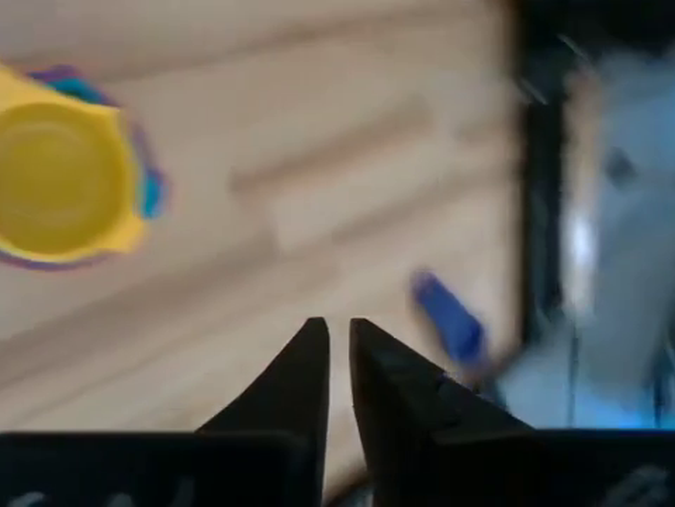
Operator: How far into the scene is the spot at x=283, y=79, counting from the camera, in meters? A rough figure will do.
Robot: 0.30 m
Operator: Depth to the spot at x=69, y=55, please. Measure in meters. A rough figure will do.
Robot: 0.22 m
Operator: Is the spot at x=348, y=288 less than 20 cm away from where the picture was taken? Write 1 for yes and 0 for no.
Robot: 0
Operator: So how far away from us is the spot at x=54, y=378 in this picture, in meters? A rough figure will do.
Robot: 0.25 m
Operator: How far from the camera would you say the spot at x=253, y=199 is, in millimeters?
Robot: 308 mm
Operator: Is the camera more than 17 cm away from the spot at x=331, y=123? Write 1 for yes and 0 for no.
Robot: 1
